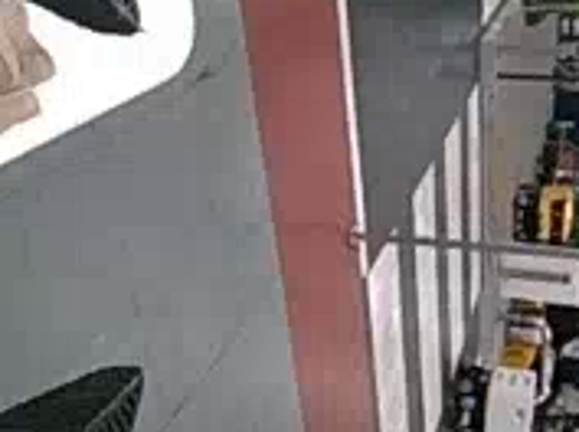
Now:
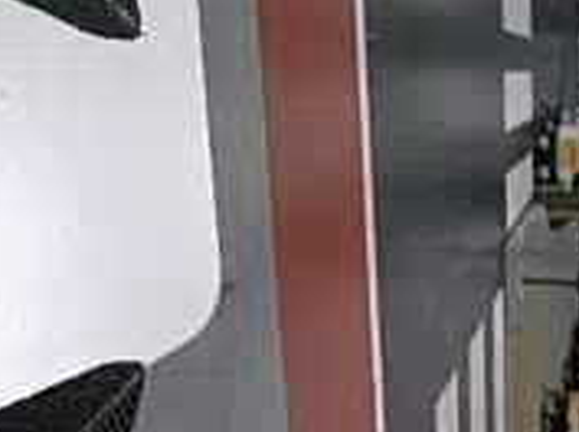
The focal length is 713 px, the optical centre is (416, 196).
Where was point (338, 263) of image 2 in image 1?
[312, 54]
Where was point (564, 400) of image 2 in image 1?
[536, 193]
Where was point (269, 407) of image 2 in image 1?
[252, 195]
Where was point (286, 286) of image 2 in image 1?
[260, 77]
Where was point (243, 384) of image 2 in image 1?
[225, 173]
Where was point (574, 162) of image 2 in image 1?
out of view
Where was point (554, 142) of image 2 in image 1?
out of view
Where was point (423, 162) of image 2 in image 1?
out of view
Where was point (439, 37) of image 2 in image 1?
out of view
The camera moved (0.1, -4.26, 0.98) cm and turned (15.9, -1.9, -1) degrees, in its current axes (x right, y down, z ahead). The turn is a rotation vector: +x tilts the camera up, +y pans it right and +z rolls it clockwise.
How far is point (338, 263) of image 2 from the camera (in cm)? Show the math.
Same point in image 1: (312, 54)
Lens distortion: small
With the camera's turn undone = (312, 54) rotated by (-15.9, 1.9, 1) degrees = (338, 252)
Shift in y = 252 - 263 = -11 px
Pixels from centre = 252 - 196 = 56 px
Depth = (focal length * move down - pixels from centre * move ahead) / shift = (713 * (-4.26) - 56 * 0.98) / (-11) = (-3037.38 - 54.88) / (-11) = -3092.26 / (-11) = 281.1 cm
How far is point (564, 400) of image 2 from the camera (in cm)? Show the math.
Same point in image 1: (536, 193)
Lens distortion: small
With the camera's turn undone = (536, 193) rotated by (-15.9, 1.9, 1) degrees = (564, 399)
Shift in y = 399 - 400 = -1 px, too small to triangulate
Estimated depth ≈ 896.3 cm
